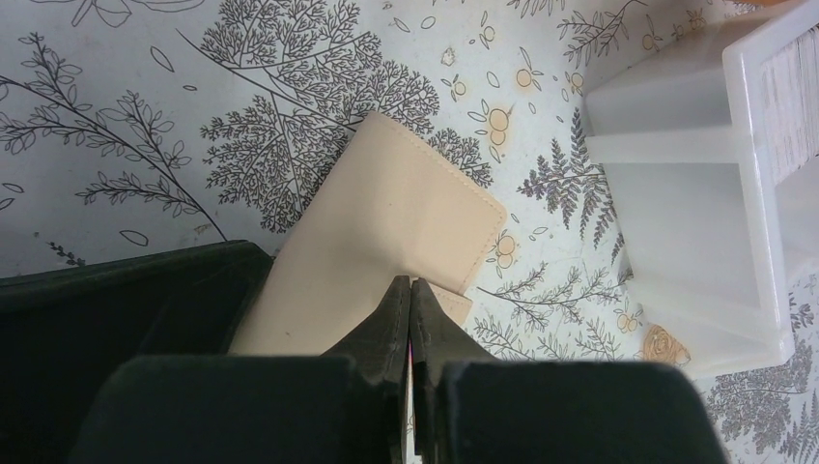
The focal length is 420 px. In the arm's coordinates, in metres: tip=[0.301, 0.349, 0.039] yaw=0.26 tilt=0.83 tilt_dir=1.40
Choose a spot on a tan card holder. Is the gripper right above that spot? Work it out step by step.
Tan card holder: pixel (386, 217)
Going straight down, the gripper lands at: (380, 269)
Gap right in the image: about -0.005 m
Gap up in the image: about 0.024 m
Image right, in the arm's axes = (cos(yaw), sin(yaw)) = (cos(0.26), sin(0.26)) = (0.966, 0.257)
Image up, in the arm's axes = (-sin(yaw), cos(yaw)) = (-0.257, 0.966)
Move = gap right * image right + gap up * image up = -0.005 * (0.966, 0.257) + 0.024 * (-0.257, 0.966) = (-0.011, 0.022) m
New position = tip + move = (0.301, 0.349) + (-0.011, 0.022) = (0.290, 0.371) m
Length of the move = sqrt((-0.011)^2 + 0.022^2) = 0.025 m
Lined up (within 0.02 m)? 0.025 >= 0.02, so no
